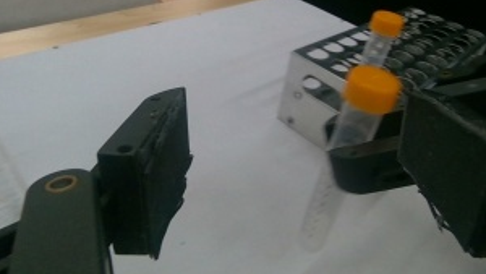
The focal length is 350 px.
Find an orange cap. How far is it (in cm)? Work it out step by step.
Position in the image: (371, 86)
Edges: (347, 82), (397, 97)
Apparent size = √((397 − 347)² + (97 − 82)²) = 52 px
Real size ≈ 2.0 cm
Depth = focal length × real size / apparent size = 350 × 2.0 / 52 = 13.5 cm
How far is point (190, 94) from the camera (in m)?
0.35
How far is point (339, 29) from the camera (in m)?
0.54
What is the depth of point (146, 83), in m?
0.36
